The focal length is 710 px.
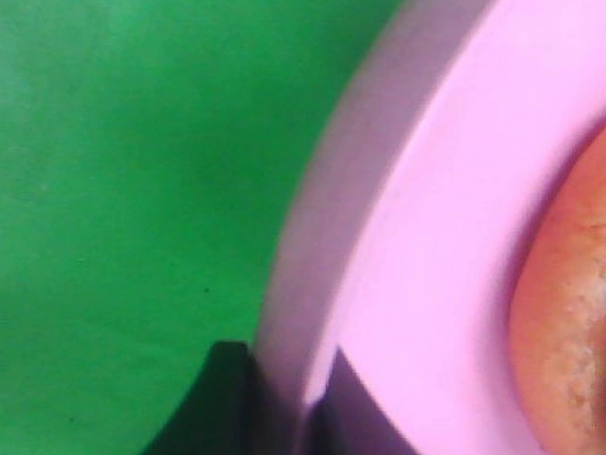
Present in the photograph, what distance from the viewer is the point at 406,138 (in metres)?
0.09

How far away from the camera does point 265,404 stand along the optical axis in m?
0.10

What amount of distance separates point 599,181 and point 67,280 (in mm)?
149

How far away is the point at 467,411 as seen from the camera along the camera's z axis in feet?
0.54

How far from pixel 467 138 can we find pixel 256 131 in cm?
11.4

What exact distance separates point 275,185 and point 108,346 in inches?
3.11

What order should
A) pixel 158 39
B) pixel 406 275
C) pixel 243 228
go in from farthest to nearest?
pixel 243 228 > pixel 158 39 > pixel 406 275

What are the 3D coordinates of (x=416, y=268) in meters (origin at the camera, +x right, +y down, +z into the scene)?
(0.022, 0.008, 0.142)

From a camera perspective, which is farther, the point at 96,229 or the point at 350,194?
the point at 96,229

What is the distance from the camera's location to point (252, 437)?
0.337 feet

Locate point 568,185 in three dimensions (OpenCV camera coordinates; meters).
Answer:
(0.060, -0.010, 0.166)

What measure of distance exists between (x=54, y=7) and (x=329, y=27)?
0.10 metres

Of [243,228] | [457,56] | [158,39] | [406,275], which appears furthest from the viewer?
[243,228]

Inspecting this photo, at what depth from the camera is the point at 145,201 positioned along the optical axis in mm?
222

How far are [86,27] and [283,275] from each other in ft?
0.40

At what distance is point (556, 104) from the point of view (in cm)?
15.3

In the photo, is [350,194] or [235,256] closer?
[350,194]

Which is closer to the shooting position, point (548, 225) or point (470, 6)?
point (470, 6)

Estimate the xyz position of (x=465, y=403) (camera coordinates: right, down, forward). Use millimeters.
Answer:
(37, 39, 164)

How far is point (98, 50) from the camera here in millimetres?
196

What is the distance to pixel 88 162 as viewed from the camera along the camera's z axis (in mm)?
204

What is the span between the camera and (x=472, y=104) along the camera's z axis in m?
0.13

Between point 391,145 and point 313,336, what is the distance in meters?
0.03
